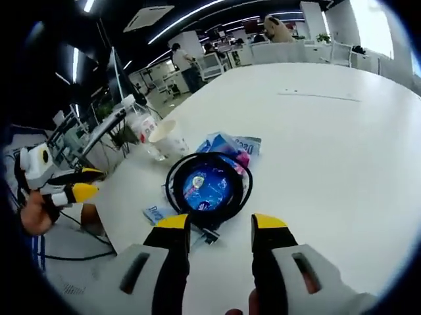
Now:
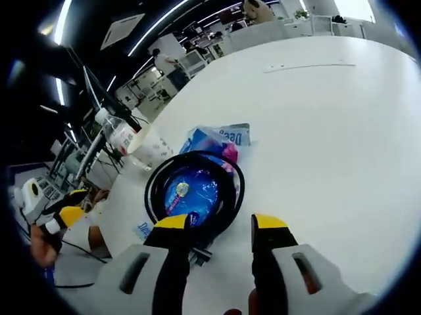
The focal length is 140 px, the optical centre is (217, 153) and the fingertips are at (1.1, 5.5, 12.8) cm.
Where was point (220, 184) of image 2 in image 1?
[231, 181]
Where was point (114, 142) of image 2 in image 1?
[134, 129]
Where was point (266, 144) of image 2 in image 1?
[272, 157]
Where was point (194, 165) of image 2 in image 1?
[211, 163]
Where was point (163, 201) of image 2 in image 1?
[182, 190]
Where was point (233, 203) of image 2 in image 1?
[240, 198]
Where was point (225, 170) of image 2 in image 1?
[236, 172]
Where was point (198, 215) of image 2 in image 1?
[210, 204]
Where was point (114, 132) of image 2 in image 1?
[137, 120]
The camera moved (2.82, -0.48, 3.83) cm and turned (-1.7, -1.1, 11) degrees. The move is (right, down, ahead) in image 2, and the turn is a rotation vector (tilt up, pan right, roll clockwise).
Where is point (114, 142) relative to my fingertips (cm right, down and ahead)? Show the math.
Same point in image 1: (134, 129)
Lens distortion: too large to triangulate
Depth ≈ 22.3 cm
Right of the camera ≈ -20.8 cm
Down from the camera ≈ -2.2 cm
From the fingertips = (right, down, depth) − fingertips = (-20.8, -2.2, 22.3) − (1.1, 5.5, 12.8) = (-21.9, -7.7, 9.5) cm
Would the fingertips close on that exact spot? no
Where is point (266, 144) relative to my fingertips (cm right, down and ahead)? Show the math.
Same point in image 1: (272, 157)
Lens distortion: small
Without the rotation = (272, 157) rotated by (1.7, 1.1, -11) degrees = (275, 142)
Disparity in x = 275 − 266 = 9 px, too small to triangulate
Depth ≈ 18.1 cm
Right of the camera ≈ 6.7 cm
Down from the camera ≈ -1.3 cm
From the fingertips = (right, down, depth) − fingertips = (6.7, -1.3, 18.1) − (1.1, 5.5, 12.8) = (5.6, -6.8, 5.3) cm
Would the fingertips close on that exact spot? no
